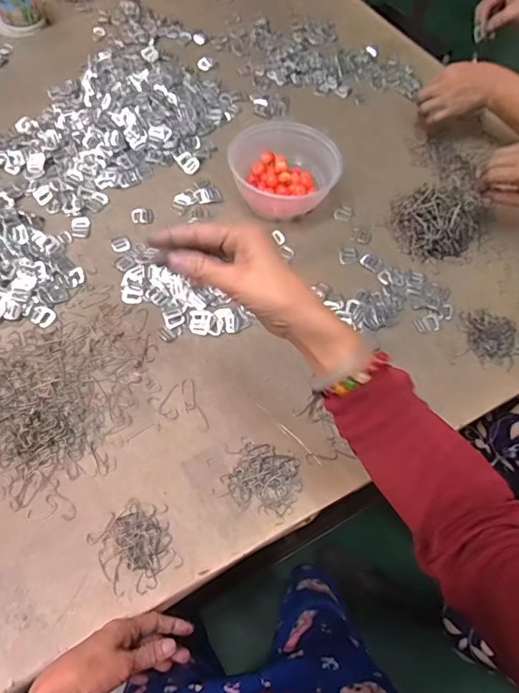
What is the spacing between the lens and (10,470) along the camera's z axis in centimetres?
52.6

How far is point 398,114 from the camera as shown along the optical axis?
0.952 m

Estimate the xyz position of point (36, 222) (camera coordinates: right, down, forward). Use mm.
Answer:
(-334, -179, 723)

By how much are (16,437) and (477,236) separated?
72.2 centimetres

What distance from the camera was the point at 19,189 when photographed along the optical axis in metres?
0.763

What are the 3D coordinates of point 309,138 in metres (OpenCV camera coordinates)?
(0.069, -0.310, 0.790)

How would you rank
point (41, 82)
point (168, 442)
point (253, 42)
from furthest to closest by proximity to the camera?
point (253, 42) → point (41, 82) → point (168, 442)

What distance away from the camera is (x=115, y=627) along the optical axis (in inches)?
17.00

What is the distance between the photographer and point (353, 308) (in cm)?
70.0

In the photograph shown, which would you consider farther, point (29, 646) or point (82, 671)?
point (29, 646)

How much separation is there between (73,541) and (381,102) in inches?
35.77

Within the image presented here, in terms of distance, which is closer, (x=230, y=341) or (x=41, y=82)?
(x=230, y=341)

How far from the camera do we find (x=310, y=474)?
0.570m

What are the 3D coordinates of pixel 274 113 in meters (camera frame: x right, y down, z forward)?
(0.020, -0.413, 0.936)

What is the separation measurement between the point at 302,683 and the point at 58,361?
49.1 cm

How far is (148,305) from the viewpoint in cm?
67.0

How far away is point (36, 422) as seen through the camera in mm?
548

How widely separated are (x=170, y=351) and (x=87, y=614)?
0.317 meters

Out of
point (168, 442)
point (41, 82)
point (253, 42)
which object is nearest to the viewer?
point (168, 442)

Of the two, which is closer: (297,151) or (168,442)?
(168,442)

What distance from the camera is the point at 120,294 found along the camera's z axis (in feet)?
2.212

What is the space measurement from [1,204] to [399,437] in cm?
66.7

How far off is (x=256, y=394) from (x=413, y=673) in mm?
937
